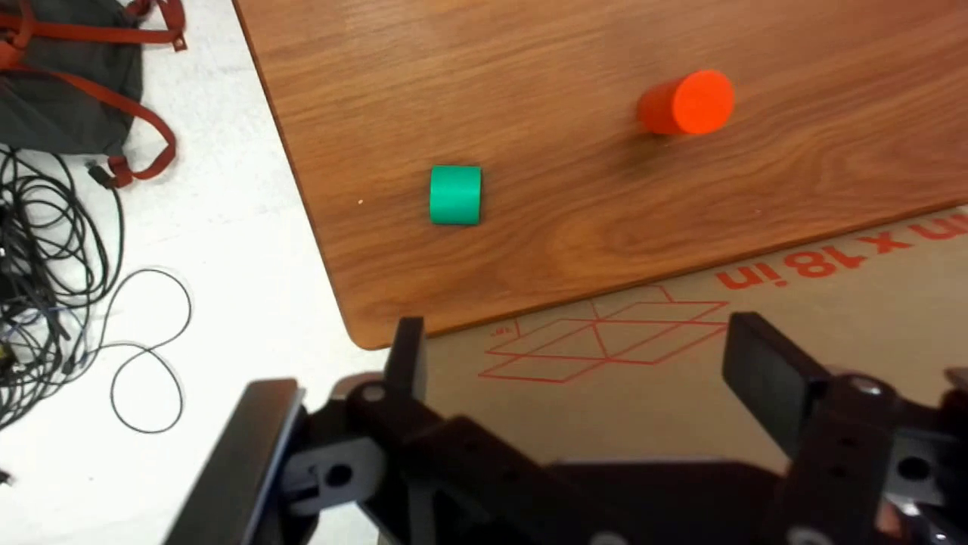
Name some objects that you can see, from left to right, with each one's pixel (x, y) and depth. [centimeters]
black cable: [60, 284], 112.1 cm
gray bag: [71, 74], 92.5 cm
green cylinder: [455, 191], 31.9 cm
orange cylinder: [702, 101], 26.8 cm

